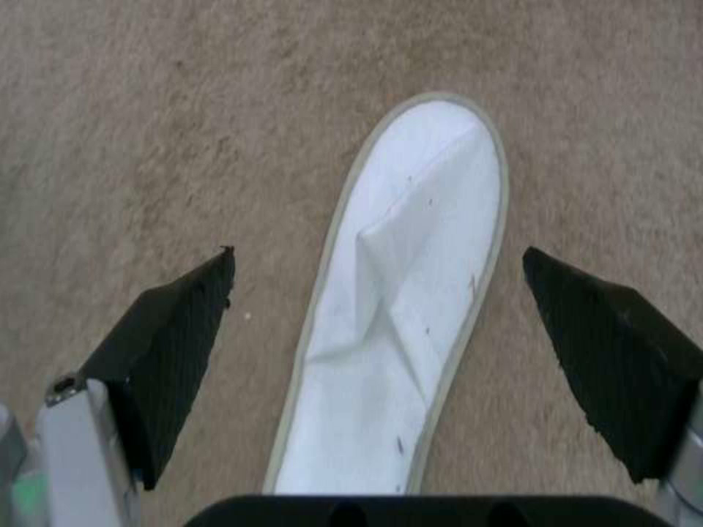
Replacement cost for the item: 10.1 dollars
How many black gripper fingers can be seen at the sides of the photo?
Two
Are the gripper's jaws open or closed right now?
They are open
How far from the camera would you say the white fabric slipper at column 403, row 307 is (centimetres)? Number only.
21.0
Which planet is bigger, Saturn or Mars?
Saturn
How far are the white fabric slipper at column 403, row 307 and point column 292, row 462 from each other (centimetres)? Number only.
9.2
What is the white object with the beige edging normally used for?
Wearing on a foot indoors
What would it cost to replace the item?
Replacing the item would cost 10.1 dollars.
